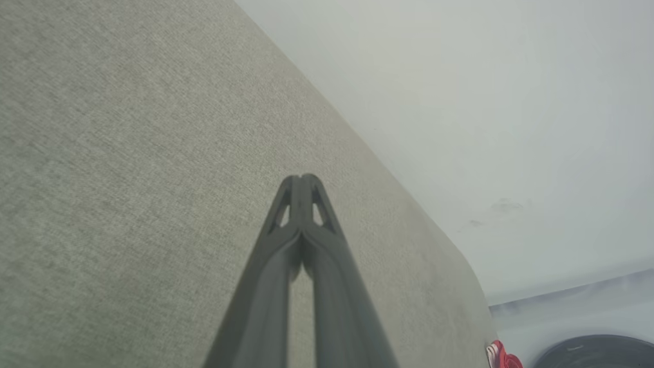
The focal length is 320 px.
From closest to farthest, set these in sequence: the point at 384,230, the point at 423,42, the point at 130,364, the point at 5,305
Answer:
1. the point at 5,305
2. the point at 130,364
3. the point at 384,230
4. the point at 423,42

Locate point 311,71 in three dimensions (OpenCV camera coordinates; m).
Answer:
(-0.033, -0.234, 0.638)

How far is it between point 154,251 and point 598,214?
3.470ft

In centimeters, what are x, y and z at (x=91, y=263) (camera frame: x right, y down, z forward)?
(-10.6, 3.6, 13.8)

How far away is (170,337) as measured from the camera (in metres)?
0.155

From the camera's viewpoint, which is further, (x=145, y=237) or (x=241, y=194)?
(x=241, y=194)

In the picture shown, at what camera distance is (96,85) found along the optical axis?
16.9cm

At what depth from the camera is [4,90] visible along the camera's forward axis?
13.2cm

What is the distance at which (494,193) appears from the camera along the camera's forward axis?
82.5 centimetres

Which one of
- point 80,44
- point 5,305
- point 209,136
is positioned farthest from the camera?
point 209,136

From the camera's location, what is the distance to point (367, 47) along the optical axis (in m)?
0.597

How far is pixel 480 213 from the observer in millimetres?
879

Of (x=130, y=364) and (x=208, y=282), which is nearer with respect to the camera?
(x=130, y=364)

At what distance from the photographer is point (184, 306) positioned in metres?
0.165

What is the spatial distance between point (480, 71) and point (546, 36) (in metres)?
0.120

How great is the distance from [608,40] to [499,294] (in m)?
0.880

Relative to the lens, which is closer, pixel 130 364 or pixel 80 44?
pixel 130 364

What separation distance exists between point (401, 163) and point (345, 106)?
0.209 meters

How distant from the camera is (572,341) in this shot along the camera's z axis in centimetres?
101.5

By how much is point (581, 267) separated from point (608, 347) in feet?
0.782

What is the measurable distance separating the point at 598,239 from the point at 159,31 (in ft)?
3.803

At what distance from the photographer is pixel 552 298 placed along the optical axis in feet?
3.693

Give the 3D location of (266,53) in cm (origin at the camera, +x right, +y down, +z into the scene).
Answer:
(-6.8, -14.8, 34.4)
